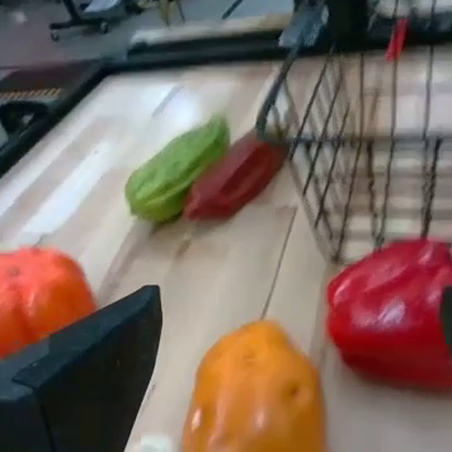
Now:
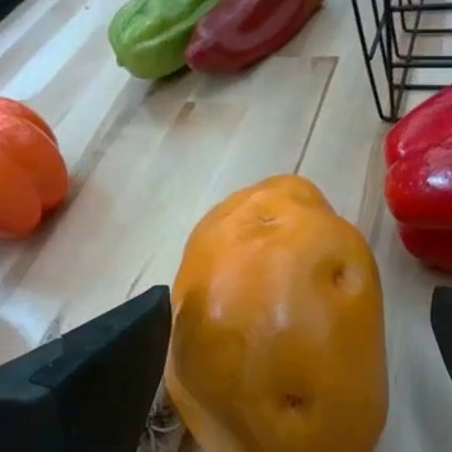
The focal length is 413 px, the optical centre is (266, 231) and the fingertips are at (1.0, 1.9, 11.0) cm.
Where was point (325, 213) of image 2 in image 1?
[287, 351]
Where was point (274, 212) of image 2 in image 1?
[256, 351]
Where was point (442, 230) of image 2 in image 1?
[362, 353]
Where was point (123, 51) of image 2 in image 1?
[137, 205]
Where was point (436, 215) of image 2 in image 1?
[356, 345]
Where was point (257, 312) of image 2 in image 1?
[247, 420]
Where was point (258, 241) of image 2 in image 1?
[245, 372]
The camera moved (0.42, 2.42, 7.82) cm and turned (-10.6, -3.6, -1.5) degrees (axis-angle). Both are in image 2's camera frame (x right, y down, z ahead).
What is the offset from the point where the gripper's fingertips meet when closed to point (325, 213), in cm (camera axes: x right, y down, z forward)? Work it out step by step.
Same point in image 1: (287, 351)
Lens distortion: small
With the camera's turn undone = (287, 351) rotated by (10.6, 3.6, 1.5) degrees = (310, 273)
Disparity in y = 273 − 213 = 60 px
Pixels from centre = 273 − 231 = 42 px
Depth = (focal length × move down − pixels from centre × move ahead) ÷ disparity = (413 × 2.42 − 42 × 7.82) ÷ 60 = (999.46 − 328.44) ÷ 60 = 671.02 ÷ 60 = 11.2 cm
Right of the camera = (x − centre x) × depth ÷ focal length = (325 − 266) × 11.2 ÷ 413 = 1.6 cm
Down from the camera = (y − centre y) × depth ÷ focal length = (213 − 231) × 11.2 ÷ 413 = -0.5 cm
From the fingertips = (right, down, depth) − fingertips = (1.6, -0.5, 11.2) − (1.0, 1.9, 11.0) = (0.6, -2.4, 0.2) cm
Is that point where the fingertips would close? no
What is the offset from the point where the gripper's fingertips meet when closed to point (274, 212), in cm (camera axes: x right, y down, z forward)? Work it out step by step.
Same point in image 1: (256, 351)
Lens distortion: small
With the camera's turn undone = (256, 351) rotated by (10.6, 3.6, 1.5) degrees = (280, 272)
Disparity in y = 272 − 212 = 60 px
Pixels from centre = 272 − 231 = 41 px
Depth = (focal length × move down − pixels from centre × move ahead) ÷ disparity = (413 × 2.42 − 41 × 7.82) ÷ 60 = (999.46 − 320.62) ÷ 60 = 678.84 ÷ 60 = 11.3 cm
Right of the camera = (x − centre x) × depth ÷ focal length = (274 − 266) × 11.3 ÷ 413 = 0.2 cm
Down from the camera = (y − centre y) × depth ÷ focal length = (212 − 231) × 11.3 ÷ 413 = -0.5 cm
From the fingertips = (right, down, depth) − fingertips = (0.2, -0.5, 11.3) − (1.0, 1.9, 11.0) = (-0.8, -2.4, 0.3) cm
Is that point where the fingertips would close? no
